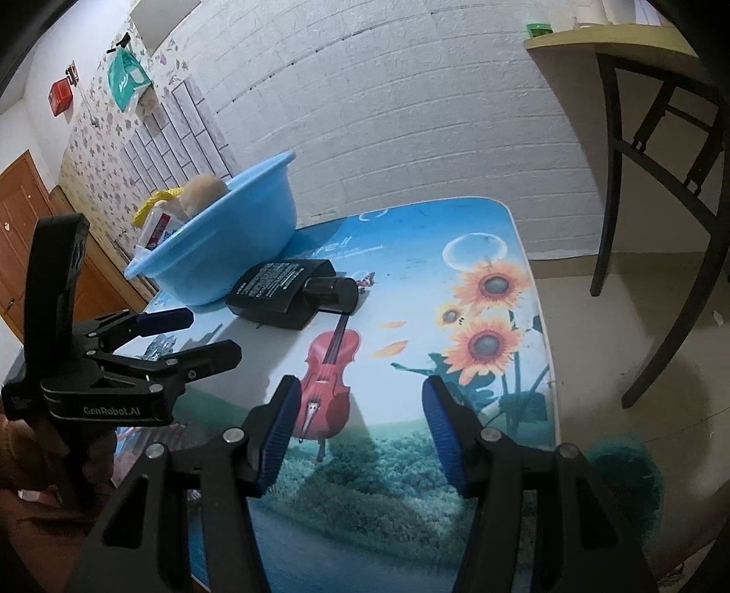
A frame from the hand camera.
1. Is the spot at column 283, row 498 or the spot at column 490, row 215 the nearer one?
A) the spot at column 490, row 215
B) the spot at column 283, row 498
B
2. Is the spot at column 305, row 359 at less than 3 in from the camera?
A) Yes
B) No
B
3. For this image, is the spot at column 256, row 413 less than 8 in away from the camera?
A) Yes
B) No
A
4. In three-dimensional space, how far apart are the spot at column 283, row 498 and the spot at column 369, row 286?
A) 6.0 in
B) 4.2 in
A
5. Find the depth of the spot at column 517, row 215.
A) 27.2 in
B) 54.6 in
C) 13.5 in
A
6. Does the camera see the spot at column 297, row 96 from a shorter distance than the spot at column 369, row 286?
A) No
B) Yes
A
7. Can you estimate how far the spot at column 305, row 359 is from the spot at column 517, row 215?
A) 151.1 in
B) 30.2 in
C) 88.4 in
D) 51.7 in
B
